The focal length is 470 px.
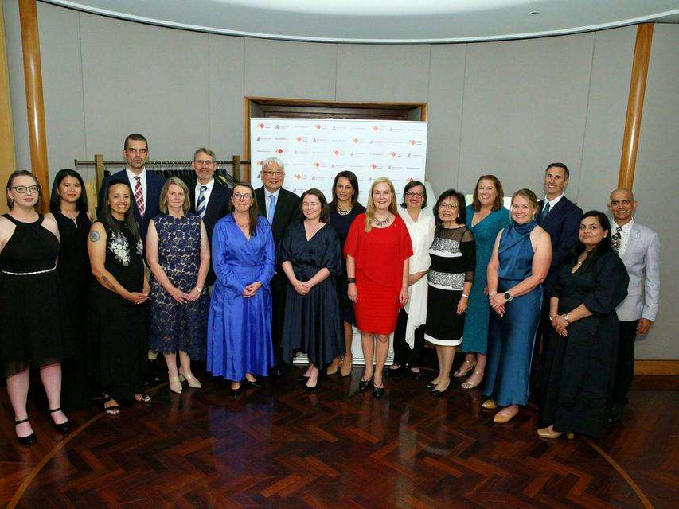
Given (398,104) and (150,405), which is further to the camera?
(398,104)

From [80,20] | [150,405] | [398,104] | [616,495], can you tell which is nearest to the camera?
[616,495]

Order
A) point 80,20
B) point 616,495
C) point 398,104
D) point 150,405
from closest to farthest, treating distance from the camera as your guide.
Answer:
point 616,495 → point 150,405 → point 80,20 → point 398,104

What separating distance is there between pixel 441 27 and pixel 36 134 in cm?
401

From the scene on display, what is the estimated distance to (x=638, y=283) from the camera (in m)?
3.51

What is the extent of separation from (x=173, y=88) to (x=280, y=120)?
1.39m

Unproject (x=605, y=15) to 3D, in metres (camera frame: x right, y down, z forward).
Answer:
(2.39, -2.15, 4.19)

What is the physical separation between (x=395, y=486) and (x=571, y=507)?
3.07ft

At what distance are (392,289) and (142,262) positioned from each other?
73.0 inches

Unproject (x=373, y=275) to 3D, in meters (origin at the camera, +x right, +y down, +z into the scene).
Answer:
(0.26, 0.16, 3.53)

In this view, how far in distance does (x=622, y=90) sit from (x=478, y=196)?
7.12 ft

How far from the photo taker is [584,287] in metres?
3.03

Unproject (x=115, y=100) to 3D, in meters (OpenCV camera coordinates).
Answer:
(-2.33, -1.60, 4.82)

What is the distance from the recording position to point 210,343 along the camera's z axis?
3.56 metres

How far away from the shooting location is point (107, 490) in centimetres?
252

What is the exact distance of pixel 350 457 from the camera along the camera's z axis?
289 centimetres

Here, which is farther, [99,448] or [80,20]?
[80,20]

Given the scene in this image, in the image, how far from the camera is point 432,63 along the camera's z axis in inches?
210

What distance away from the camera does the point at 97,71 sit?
15.4 ft

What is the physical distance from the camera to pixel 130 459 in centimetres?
280

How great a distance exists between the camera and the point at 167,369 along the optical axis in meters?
4.09

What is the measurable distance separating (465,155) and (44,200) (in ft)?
14.5

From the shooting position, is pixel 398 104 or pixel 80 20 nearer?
pixel 80 20
